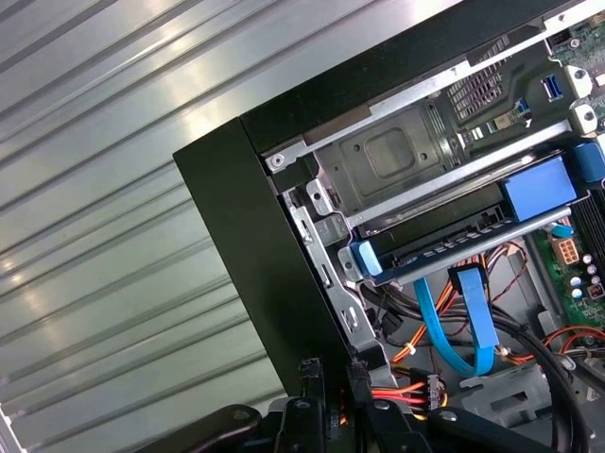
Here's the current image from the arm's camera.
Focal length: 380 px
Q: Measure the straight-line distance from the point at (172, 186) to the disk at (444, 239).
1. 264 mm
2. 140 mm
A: 1. 264 mm
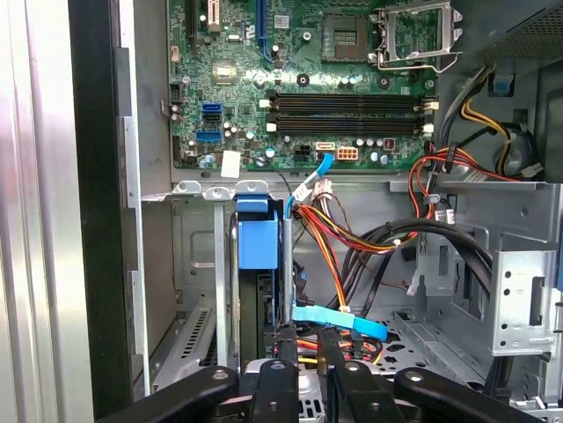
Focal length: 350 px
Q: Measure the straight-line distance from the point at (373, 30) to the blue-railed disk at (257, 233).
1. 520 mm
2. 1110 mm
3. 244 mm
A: 3. 244 mm
